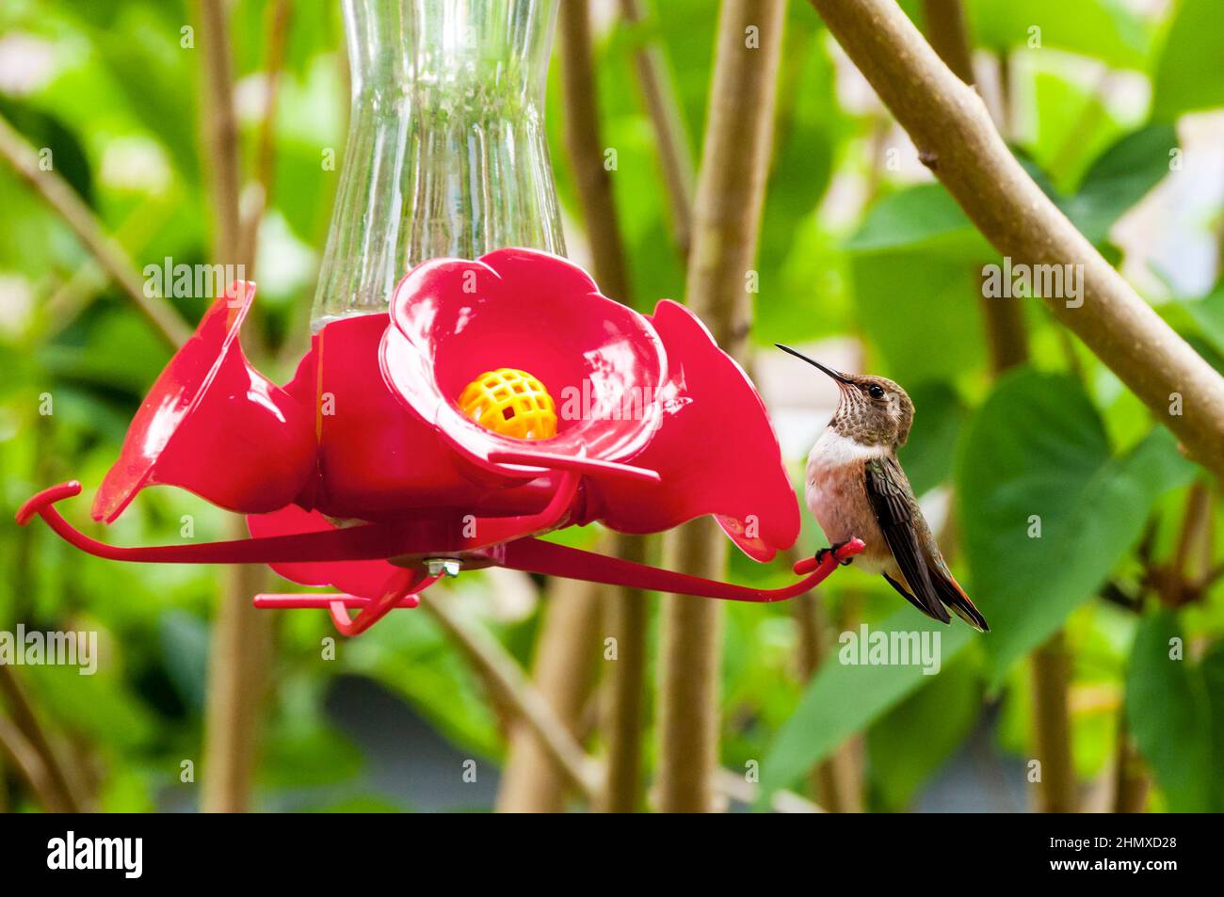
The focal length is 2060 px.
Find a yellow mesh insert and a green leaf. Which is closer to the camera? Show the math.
Yellow mesh insert: at (510, 404), depth ≈ 42.3 cm
Green leaf: at (1054, 496), depth ≈ 60.0 cm
Comparison: 42.3 < 60.0
Closer to the camera: yellow mesh insert
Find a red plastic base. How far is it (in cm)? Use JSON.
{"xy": [414, 555], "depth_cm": 42.7}
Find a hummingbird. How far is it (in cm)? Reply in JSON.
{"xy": [877, 494], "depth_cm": 48.3}
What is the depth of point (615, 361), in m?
0.43
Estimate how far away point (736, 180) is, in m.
0.53
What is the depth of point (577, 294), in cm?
43.7
